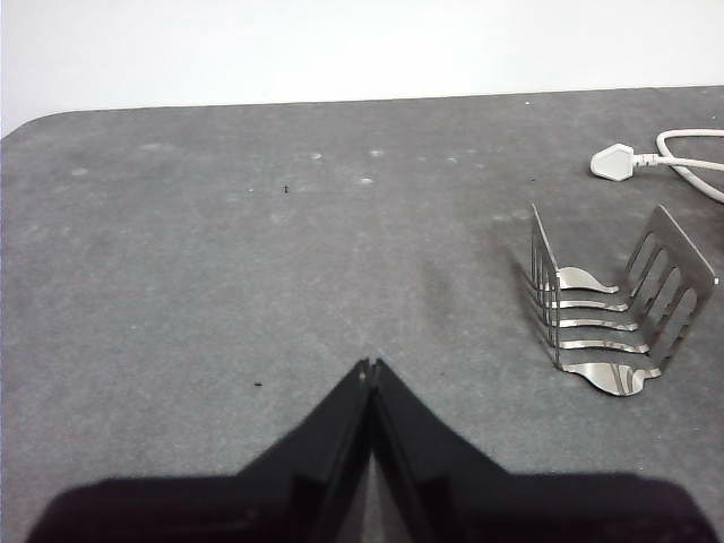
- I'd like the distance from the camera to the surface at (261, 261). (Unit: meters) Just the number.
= 0.373
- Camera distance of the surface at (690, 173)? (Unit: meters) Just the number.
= 0.477
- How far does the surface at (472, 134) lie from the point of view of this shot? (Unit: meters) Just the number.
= 0.586
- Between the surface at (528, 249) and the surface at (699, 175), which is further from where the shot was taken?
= surface at (699, 175)
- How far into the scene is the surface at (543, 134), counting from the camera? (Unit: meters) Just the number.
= 0.583
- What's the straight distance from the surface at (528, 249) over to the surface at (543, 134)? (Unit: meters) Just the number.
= 0.257
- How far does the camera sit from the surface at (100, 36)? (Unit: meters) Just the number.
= 0.627
